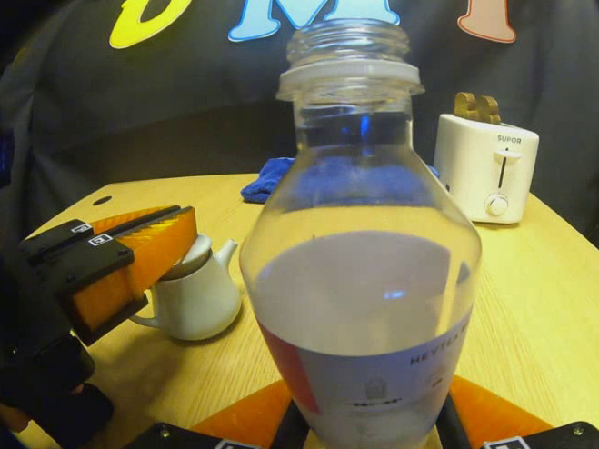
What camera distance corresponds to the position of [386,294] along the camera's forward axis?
0.188 feet

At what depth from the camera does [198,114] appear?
59.8cm

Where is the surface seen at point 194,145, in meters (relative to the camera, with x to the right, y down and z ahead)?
(-0.258, -0.211, 0.638)

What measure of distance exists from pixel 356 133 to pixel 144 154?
780 mm

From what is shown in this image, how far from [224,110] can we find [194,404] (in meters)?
0.604

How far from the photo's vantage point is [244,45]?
50.5cm

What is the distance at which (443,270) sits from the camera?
5.8 cm

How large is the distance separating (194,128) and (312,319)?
0.673 meters

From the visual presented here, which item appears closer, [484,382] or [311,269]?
[311,269]

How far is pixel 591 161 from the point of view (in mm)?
369

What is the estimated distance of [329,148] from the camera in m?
0.071

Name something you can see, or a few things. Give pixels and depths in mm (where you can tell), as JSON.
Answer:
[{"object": "water bottle", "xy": [360, 281]}, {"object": "wood table", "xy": [585, 317], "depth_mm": 160}, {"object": "white teapot", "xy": [199, 299], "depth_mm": 210}]

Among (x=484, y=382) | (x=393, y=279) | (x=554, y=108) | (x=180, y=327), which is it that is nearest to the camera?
(x=393, y=279)

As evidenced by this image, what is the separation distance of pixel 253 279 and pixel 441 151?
452 millimetres

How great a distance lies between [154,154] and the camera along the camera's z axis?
2.207 ft

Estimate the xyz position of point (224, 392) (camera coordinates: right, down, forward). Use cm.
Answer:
(-6.1, 13.0, 17.0)

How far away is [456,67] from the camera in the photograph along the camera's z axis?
17.10 inches

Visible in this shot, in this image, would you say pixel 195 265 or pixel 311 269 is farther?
pixel 195 265
